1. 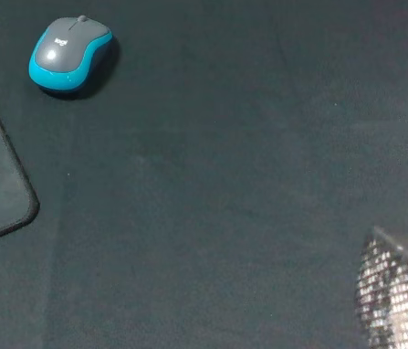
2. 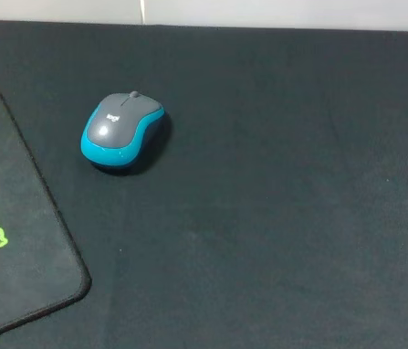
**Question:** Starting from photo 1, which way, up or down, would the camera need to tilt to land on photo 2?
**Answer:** Up

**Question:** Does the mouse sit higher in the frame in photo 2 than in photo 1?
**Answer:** No

